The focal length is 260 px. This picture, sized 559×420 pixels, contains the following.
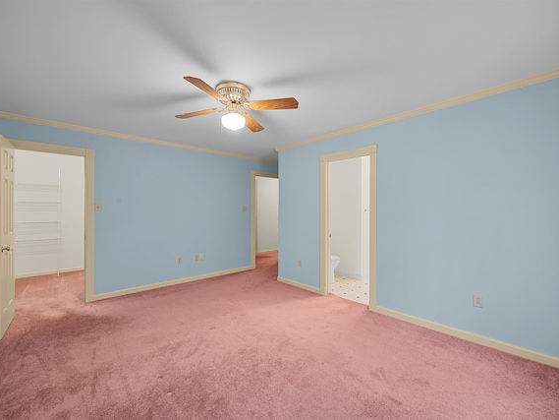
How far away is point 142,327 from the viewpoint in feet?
9.53

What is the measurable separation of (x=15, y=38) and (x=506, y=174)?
3881 mm

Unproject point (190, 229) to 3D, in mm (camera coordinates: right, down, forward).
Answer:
(-1580, 350, 4669)

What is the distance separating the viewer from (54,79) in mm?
2258

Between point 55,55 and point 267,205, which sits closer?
point 55,55

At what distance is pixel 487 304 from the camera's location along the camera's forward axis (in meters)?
2.40

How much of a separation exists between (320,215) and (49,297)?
13.8ft

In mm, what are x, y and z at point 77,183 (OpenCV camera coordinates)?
(-4345, -570, 5711)

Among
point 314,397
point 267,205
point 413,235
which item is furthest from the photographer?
point 267,205

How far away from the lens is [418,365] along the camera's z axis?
2.13m

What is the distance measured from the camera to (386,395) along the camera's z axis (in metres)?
1.78

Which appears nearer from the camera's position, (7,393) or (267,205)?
(7,393)

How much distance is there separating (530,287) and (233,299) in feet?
10.7

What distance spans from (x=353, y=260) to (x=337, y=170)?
174cm

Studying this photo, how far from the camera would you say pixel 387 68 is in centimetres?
202

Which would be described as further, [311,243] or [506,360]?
[311,243]

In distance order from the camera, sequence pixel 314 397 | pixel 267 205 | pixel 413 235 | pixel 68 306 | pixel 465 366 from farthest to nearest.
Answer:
pixel 267 205 > pixel 68 306 > pixel 413 235 > pixel 465 366 > pixel 314 397

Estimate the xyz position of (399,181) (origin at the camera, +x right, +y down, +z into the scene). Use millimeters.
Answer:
(1417, -335, 3044)

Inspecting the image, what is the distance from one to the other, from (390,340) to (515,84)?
2578 mm

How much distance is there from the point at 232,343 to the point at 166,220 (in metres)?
2.62

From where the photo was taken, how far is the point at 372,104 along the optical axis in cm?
273

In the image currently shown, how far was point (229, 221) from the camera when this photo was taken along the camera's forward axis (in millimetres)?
5191

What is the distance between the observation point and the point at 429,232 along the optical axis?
9.16 ft
